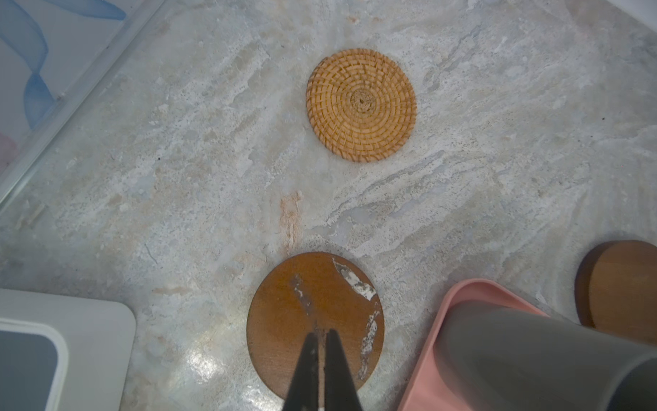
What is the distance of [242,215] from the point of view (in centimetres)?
20.6

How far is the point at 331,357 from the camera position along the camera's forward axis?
0.253 feet

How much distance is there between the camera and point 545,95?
26.6 centimetres

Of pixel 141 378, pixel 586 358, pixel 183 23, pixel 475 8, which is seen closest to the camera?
pixel 586 358

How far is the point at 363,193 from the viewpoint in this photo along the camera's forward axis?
22.4 centimetres

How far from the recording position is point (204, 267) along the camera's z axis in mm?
196

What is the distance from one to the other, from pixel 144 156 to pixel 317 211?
0.519ft

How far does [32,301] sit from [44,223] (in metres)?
0.066

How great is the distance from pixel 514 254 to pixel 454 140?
4.46 inches

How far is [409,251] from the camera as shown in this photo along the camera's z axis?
8.67 inches

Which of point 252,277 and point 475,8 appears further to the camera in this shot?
point 475,8

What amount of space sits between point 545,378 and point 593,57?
1.101 ft

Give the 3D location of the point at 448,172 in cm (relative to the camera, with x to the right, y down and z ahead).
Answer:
(11.4, -2.9, 23.7)

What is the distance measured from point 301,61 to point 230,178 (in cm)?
12.8

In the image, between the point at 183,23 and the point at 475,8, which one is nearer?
the point at 183,23

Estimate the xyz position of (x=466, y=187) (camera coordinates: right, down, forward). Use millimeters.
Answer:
(131, -16, 237)

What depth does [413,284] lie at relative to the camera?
0.216 meters

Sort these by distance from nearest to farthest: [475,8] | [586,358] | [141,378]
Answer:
[586,358], [141,378], [475,8]

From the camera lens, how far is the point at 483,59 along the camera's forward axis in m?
0.263

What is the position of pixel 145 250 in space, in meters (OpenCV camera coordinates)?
(-0.152, 0.035, 0.192)

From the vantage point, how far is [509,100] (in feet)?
0.851

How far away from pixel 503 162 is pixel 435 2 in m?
0.176

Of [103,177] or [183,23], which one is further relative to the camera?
[183,23]
